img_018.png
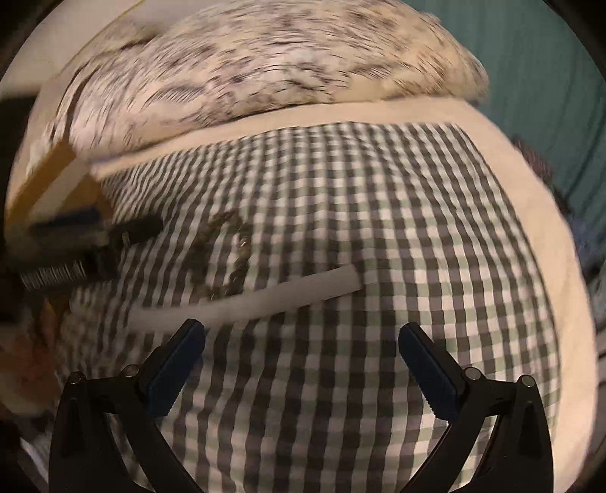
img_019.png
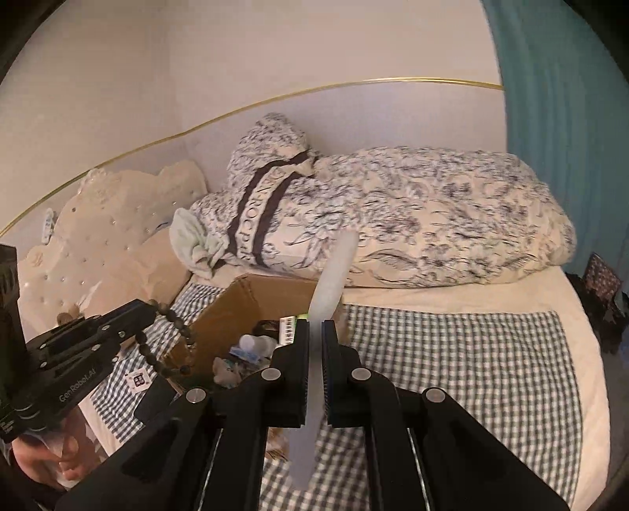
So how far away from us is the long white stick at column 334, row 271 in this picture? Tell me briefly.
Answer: Roughly 136 millimetres.
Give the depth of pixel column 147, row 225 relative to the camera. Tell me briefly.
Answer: 1240 millimetres.
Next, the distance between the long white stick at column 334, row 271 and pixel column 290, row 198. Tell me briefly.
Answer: Roughly 549 millimetres in a straight line.
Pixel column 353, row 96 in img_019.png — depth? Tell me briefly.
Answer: About 984 millimetres from the camera.
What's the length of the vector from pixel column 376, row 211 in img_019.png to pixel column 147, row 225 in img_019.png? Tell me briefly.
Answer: 1357 millimetres or so.
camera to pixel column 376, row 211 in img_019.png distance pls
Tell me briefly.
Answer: Somewhere near 587 millimetres.
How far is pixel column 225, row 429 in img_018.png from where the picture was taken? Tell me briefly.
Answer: Depth: 113 millimetres.
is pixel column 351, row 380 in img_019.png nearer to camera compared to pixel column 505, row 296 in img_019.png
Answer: yes
